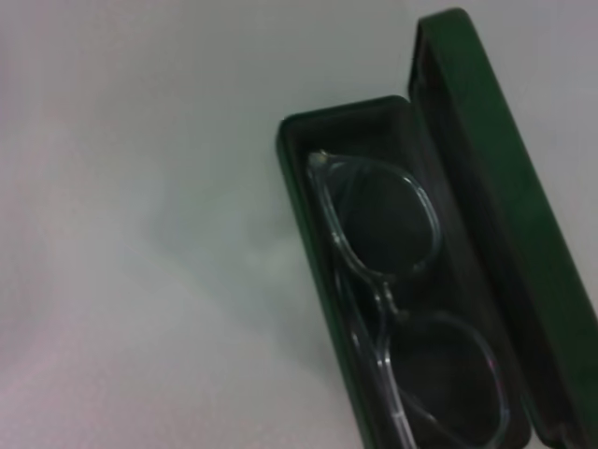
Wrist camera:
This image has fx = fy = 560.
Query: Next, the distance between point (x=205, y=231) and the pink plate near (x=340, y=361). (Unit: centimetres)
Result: There isn't a pink plate in this view.
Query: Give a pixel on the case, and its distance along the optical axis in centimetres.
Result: (x=487, y=140), 19.1 cm
